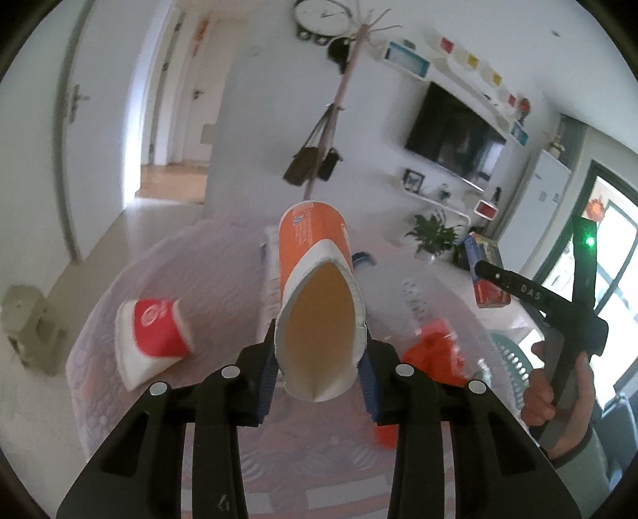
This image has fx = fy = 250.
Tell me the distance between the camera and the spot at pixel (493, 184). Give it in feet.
approx. 7 ft
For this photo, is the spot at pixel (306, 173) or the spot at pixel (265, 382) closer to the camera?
the spot at pixel (265, 382)
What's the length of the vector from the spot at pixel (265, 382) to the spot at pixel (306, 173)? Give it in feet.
approx. 5 ft
